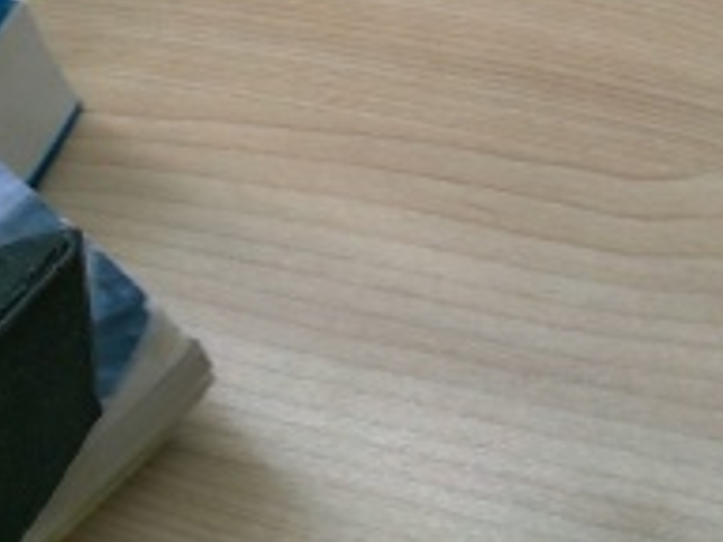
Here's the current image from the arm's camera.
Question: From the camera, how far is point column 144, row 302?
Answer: Approx. 11.3 cm

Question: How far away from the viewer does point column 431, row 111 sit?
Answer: Approx. 18.8 cm

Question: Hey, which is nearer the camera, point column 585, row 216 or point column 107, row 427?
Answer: Point column 107, row 427

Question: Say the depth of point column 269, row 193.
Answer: Approx. 18.3 cm

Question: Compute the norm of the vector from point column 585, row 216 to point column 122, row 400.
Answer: Approx. 10.5 cm

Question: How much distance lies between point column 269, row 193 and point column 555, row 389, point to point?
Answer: Approx. 7.5 cm

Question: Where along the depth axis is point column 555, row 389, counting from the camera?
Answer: Approx. 15.6 cm

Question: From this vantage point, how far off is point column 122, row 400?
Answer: Approx. 10.6 cm

